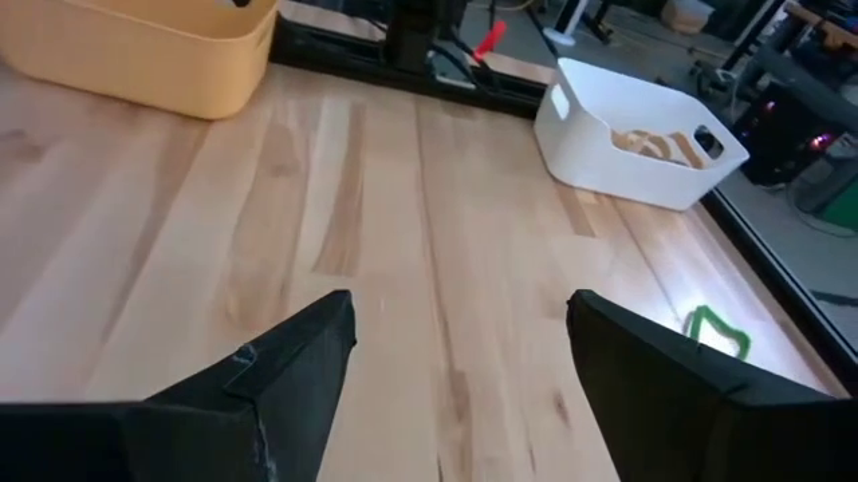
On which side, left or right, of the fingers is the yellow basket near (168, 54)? left
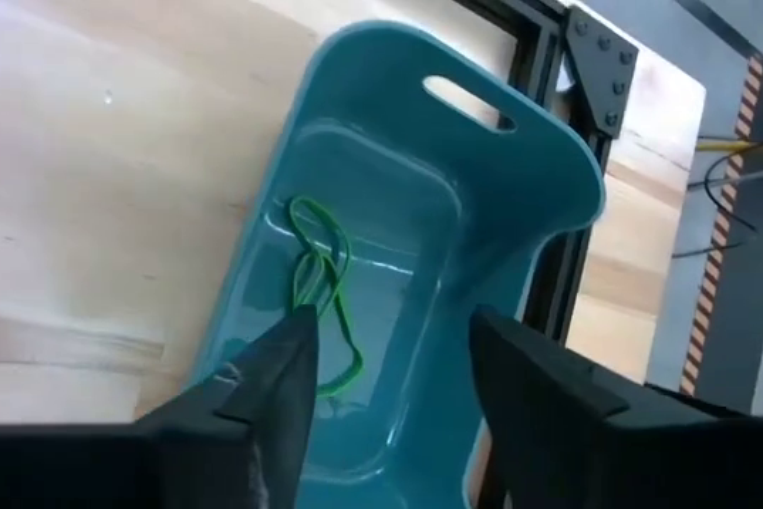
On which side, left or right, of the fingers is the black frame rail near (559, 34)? right
